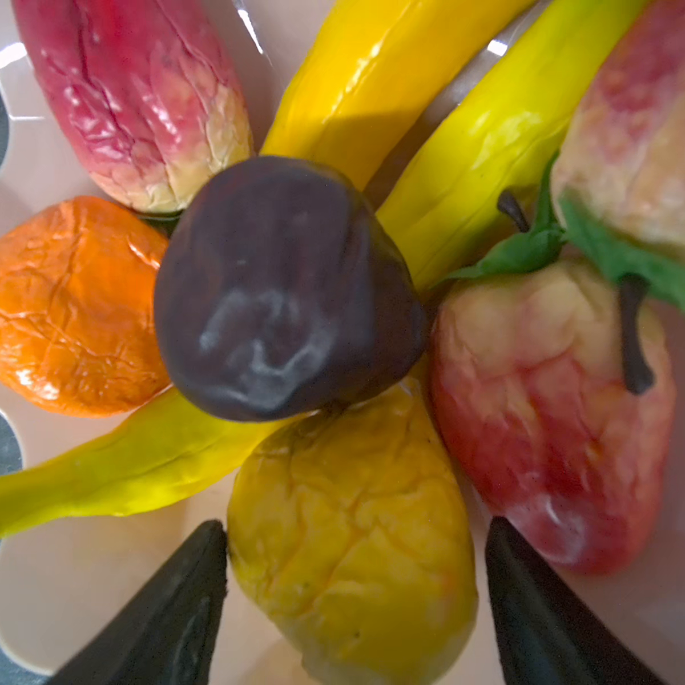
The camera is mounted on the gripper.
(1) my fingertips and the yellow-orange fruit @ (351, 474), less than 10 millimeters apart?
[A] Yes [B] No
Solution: [B] No
